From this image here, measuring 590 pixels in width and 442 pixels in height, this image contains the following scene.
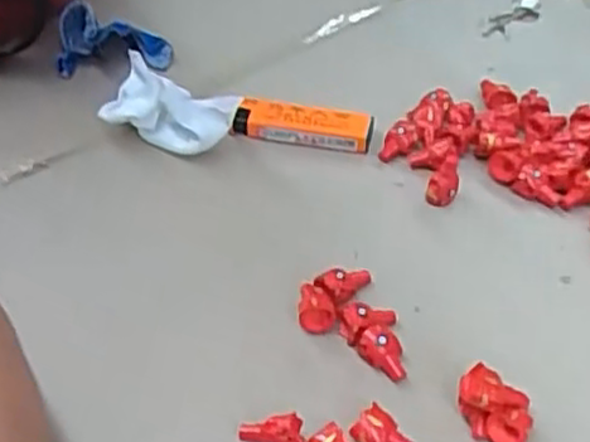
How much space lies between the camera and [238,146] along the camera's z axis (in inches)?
18.90

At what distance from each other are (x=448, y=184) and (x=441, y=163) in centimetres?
1.2

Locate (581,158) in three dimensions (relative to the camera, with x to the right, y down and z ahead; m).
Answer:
(0.151, -0.033, 0.456)

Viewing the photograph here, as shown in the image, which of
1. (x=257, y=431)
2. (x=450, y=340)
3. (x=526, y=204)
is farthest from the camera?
(x=526, y=204)

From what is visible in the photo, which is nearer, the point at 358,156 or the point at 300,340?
the point at 300,340

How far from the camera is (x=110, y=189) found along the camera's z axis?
0.473m

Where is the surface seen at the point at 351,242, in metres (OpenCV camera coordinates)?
(0.028, 0.011, 0.433)

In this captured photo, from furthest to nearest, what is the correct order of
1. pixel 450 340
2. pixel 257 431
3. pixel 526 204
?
pixel 526 204 → pixel 450 340 → pixel 257 431

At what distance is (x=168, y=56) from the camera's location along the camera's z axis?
0.535m

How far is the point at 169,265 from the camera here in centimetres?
44.0

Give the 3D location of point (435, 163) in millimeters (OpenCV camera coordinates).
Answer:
(73, -30, 452)

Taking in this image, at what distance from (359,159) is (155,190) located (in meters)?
0.111

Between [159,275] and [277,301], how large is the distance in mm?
66

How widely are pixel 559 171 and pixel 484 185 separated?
0.128 feet

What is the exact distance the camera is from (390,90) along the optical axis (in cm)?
68.2

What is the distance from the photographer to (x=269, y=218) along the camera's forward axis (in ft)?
1.471

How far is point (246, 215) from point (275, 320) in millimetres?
67

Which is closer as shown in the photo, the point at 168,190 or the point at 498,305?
the point at 498,305

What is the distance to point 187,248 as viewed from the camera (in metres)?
0.442

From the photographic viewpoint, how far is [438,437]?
358mm

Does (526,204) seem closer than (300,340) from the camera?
No

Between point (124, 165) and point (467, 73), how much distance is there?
0.796 feet

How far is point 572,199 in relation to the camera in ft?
1.455
